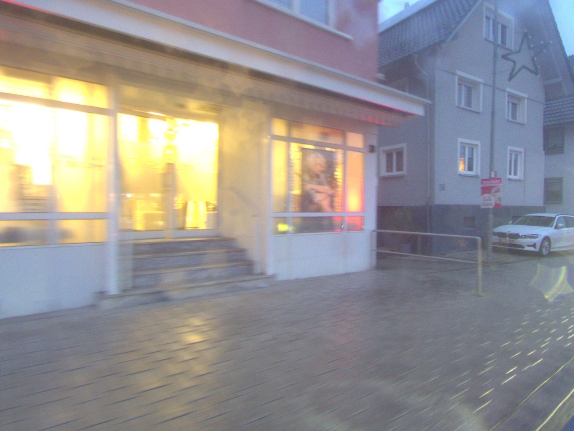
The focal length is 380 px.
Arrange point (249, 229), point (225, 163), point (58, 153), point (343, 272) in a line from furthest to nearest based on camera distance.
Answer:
point (343, 272) → point (225, 163) → point (249, 229) → point (58, 153)

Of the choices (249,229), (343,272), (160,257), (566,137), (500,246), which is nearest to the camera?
(160,257)

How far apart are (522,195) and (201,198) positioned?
14.3 metres

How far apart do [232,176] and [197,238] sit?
128 cm

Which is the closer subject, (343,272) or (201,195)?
(201,195)

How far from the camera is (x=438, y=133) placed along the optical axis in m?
12.8

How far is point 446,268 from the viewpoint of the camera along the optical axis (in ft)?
30.7

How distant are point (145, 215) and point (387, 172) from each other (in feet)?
33.1

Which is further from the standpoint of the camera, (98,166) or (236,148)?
(236,148)

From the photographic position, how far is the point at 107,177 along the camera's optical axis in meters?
6.04

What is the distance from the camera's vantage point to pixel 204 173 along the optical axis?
7.10 m

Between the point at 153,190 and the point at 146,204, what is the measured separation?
4.96 feet

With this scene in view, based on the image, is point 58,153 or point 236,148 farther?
point 236,148

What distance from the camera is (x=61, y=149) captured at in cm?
482

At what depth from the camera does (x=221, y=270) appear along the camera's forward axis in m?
6.15

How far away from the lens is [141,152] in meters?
6.45

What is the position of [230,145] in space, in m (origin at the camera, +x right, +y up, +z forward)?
(-1.05, 1.27, 7.07)

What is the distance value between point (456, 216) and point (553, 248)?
3.29 meters

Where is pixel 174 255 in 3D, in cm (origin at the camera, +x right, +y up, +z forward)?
(-177, -61, 601)

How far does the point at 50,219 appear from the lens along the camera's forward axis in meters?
4.75

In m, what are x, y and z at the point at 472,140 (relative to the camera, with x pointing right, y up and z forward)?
(6.87, 2.67, 13.76)

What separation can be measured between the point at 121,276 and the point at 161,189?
1.92 m

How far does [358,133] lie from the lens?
8155 millimetres
